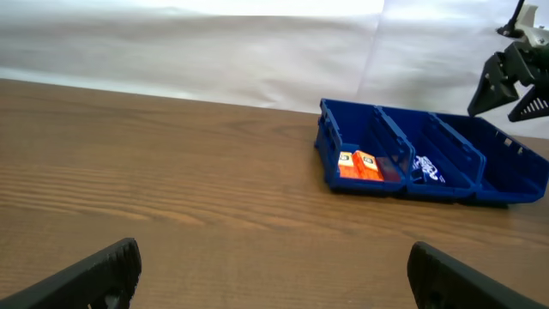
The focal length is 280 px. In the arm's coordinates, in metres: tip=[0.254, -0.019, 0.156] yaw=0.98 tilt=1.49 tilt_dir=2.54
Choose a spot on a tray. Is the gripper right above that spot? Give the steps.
Tray: at (446, 184)
Going straight down, the gripper lands: below the image
Gap right in the image ~ 0.276 m
Gap up in the image ~ 0.276 m
Image right, in the arm's axes = (cos(yaw), sin(yaw)) = (cos(0.98), sin(0.98)) = (0.557, 0.830)
Image up, in the arm's axes = (-sin(yaw), cos(yaw)) = (-0.830, 0.557)
Move = gap right * image right + gap up * image up = 0.276 * (0.557, 0.830) + 0.276 * (-0.830, 0.557) = (-0.075, 0.383) m
Goal = tip + move = (0.254, -0.019) + (-0.075, 0.383) = (0.179, 0.364) m
Distance to move = sqrt((-0.075)**2 + 0.383**2) = 0.390 m
Lined up (within 0.02 m)? 0.390 >= 0.02, so no
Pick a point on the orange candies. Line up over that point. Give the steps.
Orange candies: at (360, 166)
Going straight down, the gripper lands: below the image
Gap right in the image ~ 0.143 m
Gap up in the image ~ 0.280 m
Image right, in the arm's axes = (cos(yaw), sin(yaw)) = (cos(0.98), sin(0.98)) = (0.557, 0.830)
Image up, in the arm's axes = (-sin(yaw), cos(yaw)) = (-0.830, 0.557)
Move = gap right * image right + gap up * image up = 0.143 * (0.557, 0.830) + 0.280 * (-0.830, 0.557) = (-0.153, 0.275) m
Goal = tip + move = (0.254, -0.019) + (-0.153, 0.275) = (0.101, 0.256) m
Distance to move = sqrt((-0.153)**2 + 0.275**2) = 0.315 m
Lined up to begin with (within 0.02 m)? 0.315 >= 0.02, so no
